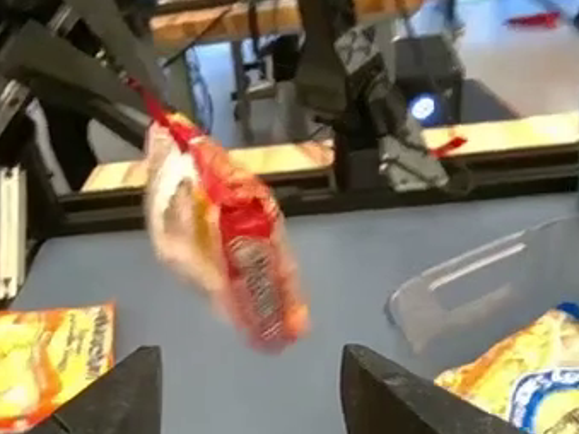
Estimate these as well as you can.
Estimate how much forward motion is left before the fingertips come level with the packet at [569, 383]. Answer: The packet at [569, 383]: 19.4 cm.
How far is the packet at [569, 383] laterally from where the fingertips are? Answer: Looks like 20.4 cm right.
